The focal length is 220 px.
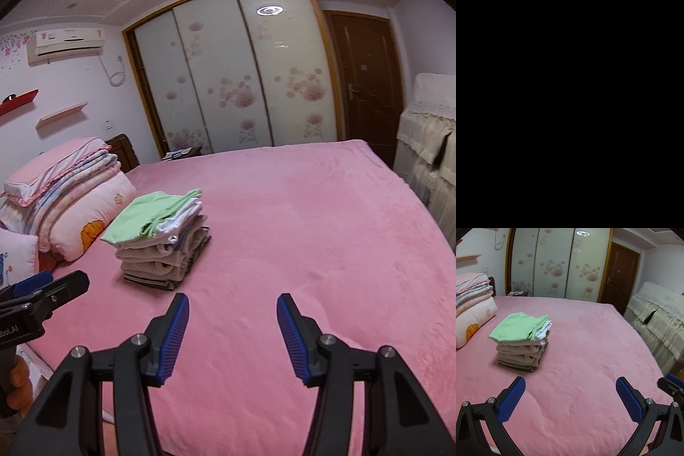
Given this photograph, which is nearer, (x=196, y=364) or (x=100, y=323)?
(x=196, y=364)

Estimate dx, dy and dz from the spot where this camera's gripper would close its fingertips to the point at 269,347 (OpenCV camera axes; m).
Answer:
(0.078, 0.194, 0.251)

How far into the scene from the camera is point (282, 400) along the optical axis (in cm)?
27.8

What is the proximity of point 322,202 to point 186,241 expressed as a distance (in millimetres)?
518

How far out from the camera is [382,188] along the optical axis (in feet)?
2.358

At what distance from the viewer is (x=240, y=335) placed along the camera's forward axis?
0.417 m

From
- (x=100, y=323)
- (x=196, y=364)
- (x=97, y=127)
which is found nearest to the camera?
(x=196, y=364)

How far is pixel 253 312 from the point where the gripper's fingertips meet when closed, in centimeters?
36.8

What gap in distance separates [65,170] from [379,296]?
127.9cm

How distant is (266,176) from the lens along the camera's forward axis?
1.076 meters

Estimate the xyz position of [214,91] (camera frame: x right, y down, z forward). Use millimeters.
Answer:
(-146, -1448, 1945)

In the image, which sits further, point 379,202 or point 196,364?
point 379,202

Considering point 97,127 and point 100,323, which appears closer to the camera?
point 100,323

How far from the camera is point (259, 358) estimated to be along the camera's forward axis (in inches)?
14.31

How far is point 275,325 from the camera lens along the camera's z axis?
1.369 ft

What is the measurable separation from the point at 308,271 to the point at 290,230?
18.3cm

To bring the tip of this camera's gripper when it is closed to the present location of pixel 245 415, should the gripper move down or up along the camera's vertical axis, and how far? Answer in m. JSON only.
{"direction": "down", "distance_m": 0.283}

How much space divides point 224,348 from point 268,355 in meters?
0.095

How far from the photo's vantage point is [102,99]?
1.571 meters

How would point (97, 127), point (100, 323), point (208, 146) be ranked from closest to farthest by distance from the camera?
point (100, 323) → point (97, 127) → point (208, 146)

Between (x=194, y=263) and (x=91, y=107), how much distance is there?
6.270 feet

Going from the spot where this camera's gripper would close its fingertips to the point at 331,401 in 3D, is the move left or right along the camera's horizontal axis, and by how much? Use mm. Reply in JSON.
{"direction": "right", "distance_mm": 28}

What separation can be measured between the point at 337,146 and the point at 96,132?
2032 mm

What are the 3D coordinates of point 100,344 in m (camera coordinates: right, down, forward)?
(-0.361, 0.318, 0.457)

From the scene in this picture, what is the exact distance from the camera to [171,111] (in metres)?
2.214

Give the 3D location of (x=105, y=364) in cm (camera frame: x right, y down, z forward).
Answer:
(-4.8, 5.2, 6.1)

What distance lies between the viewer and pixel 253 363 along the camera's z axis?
35.8 centimetres
